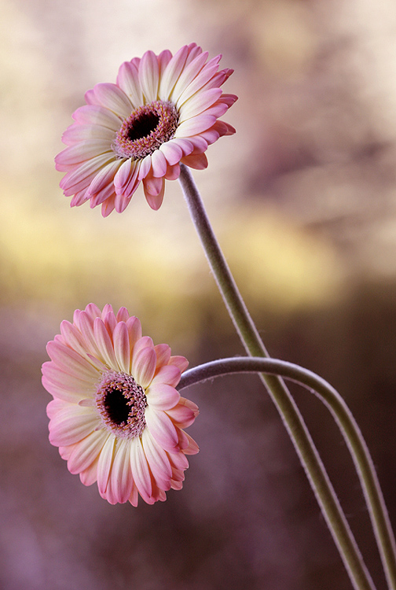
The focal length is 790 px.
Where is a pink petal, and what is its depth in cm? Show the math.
Location: (141, 470)
Opposite edges: (134, 438), (146, 501)
Span in the image = √((146 − 134)² + (501 − 438)²) = 64 px
Physical span ≈ 2.6 cm
Distance from the camera = focal length × physical span / span in the image = 790 × 2.6 / 64 = 32.1 cm
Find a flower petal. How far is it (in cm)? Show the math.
Location: (120, 474)
Opposite edges: (115, 503), (124, 440)
Span in the image = √((124 − 115)² + (503 − 440)²) = 64 px
Physical span ≈ 2.7 cm
Distance from the camera = focal length × physical span / span in the image = 790 × 2.7 / 64 = 33.3 cm
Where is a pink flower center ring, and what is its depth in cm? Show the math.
Location: (122, 404)
Opposite edges: (110, 370), (133, 437)
Span in the image = √((133 − 110)² + (437 − 370)²) = 71 px
Physical span ≈ 3.0 cm
Distance from the camera = focal length × physical span / span in the image = 790 × 3.0 / 71 = 33.4 cm
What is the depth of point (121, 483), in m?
0.33
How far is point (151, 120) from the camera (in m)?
0.36
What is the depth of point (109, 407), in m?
0.34
